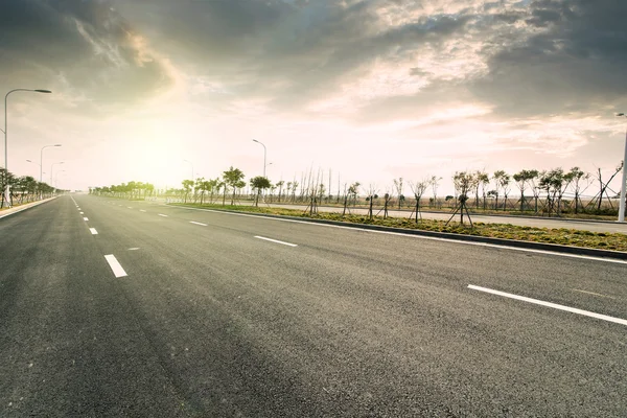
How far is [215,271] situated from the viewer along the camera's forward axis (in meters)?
5.39

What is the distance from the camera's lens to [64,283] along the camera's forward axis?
4.65m

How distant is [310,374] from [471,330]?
195cm

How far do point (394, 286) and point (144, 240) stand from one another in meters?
7.82

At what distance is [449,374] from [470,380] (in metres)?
0.15

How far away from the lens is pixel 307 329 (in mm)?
3078

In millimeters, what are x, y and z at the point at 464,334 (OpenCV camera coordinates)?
(1629, 1358, 2988)

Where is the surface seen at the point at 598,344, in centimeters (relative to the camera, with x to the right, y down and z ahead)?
(290, 138, 282)

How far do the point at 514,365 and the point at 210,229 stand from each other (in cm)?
1100

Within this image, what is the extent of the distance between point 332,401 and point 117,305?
327 cm

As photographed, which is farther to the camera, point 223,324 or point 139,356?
point 223,324

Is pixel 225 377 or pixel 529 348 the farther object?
pixel 529 348

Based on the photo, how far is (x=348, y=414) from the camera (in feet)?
6.16

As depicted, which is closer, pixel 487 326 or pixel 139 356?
pixel 139 356

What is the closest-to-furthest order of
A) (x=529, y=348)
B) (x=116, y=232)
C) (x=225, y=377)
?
(x=225, y=377) < (x=529, y=348) < (x=116, y=232)

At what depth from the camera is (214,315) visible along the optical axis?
3.43 meters

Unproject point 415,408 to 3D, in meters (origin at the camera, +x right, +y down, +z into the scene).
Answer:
(0.71, 1.39, 1.94)

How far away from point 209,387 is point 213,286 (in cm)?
249

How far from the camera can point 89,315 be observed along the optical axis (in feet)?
11.3

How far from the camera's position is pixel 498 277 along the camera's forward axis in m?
5.12

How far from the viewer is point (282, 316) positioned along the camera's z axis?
3.42m

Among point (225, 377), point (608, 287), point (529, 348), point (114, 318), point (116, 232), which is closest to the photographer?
point (225, 377)

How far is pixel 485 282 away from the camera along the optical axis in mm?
4777
